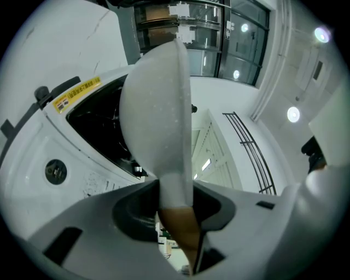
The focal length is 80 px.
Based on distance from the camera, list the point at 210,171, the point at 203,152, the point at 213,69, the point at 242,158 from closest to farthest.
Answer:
the point at 242,158 → the point at 213,69 → the point at 210,171 → the point at 203,152

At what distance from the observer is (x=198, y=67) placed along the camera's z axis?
2.109 m

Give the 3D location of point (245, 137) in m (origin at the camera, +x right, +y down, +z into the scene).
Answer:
(2.417, -0.060, 2.296)

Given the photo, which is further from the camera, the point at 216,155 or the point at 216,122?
the point at 216,155

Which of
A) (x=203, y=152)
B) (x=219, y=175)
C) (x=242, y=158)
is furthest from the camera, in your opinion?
(x=203, y=152)

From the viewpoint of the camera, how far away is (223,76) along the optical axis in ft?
7.302

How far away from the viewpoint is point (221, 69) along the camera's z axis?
78.84 inches

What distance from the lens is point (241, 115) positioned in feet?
10.162

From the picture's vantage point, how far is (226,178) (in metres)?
2.260

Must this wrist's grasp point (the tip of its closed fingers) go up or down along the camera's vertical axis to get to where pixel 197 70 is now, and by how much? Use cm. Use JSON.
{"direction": "up", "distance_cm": 230.5}

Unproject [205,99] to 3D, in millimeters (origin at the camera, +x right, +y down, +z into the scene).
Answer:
(1138, -1457, 2724)

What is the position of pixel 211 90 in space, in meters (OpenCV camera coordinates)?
(1.278, -1.692, 2.442)

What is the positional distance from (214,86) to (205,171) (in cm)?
380.3

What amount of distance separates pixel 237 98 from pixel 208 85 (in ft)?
4.403

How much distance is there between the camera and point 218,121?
8.445 feet

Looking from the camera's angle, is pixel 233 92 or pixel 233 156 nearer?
pixel 233 156

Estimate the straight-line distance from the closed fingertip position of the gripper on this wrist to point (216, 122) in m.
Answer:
2.882

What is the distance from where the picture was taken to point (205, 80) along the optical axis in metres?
2.200

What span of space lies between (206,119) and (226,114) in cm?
86.3

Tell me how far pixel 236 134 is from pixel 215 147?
3.155 ft

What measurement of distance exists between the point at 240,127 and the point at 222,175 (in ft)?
6.313

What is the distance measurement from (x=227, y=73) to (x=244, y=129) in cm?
214.1

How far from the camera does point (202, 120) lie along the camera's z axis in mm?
3437

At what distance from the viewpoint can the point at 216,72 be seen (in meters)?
2.128

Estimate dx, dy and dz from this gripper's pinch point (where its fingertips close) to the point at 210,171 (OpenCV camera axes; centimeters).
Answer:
(163.6, 138.5, 326.6)

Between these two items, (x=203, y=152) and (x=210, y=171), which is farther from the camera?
(x=203, y=152)
